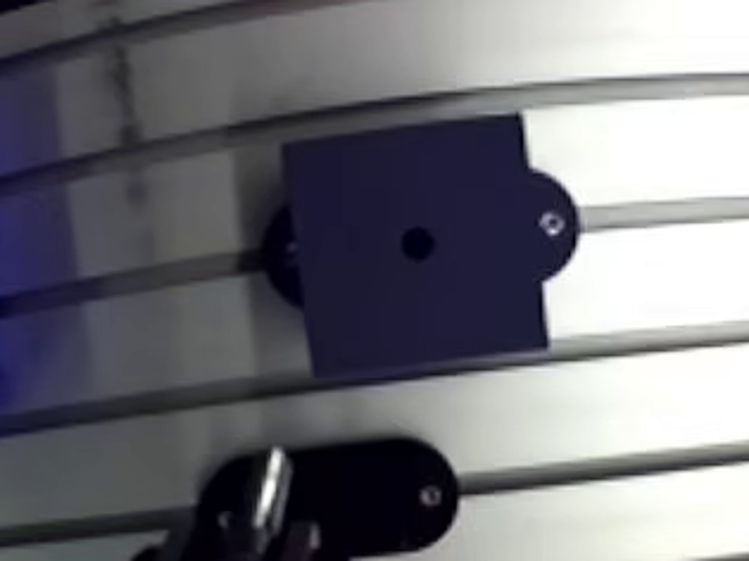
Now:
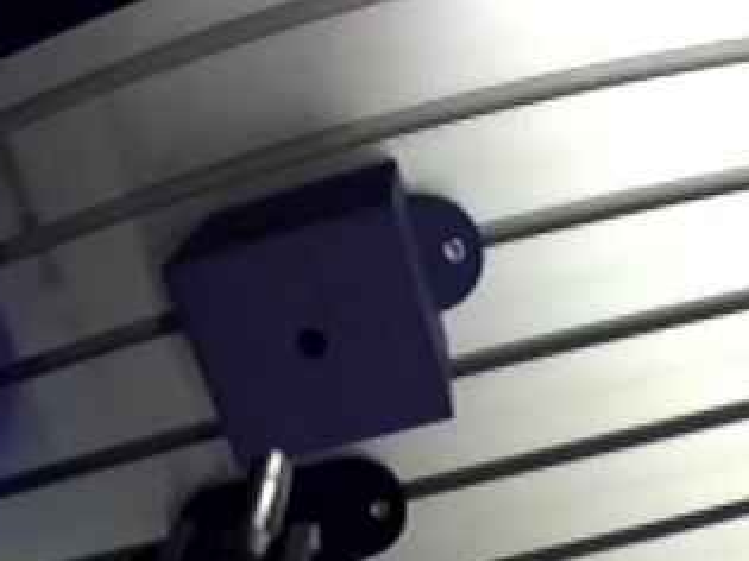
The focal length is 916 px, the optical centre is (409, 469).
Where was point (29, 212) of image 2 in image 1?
[131, 126]
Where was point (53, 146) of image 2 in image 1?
[170, 65]
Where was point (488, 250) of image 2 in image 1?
[583, 235]
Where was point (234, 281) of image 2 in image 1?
[348, 170]
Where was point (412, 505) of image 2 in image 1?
[463, 499]
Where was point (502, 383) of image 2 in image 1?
[572, 379]
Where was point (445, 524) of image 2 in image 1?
[491, 530]
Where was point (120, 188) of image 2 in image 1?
[227, 117]
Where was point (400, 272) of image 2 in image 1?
[515, 187]
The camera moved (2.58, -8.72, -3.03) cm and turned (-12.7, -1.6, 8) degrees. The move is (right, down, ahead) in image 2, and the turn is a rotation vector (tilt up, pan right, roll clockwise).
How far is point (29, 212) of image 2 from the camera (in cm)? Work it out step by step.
In image 1: (131, 126)
Lens distortion: too large to triangulate
Depth by eye ~ 32.7 cm
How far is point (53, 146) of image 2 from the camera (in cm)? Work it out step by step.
In image 1: (170, 65)
Lens distortion: too large to triangulate
Depth by eye ~ 31.5 cm
